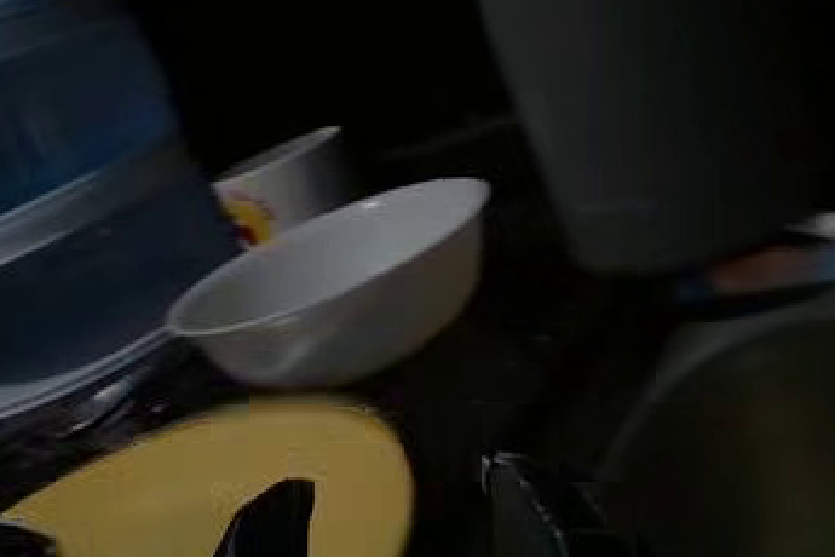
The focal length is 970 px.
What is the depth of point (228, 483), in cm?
34.6
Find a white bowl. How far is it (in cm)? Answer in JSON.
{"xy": [330, 303], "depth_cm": 37.9}
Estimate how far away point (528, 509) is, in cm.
9.3
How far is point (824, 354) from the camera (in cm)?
37.3
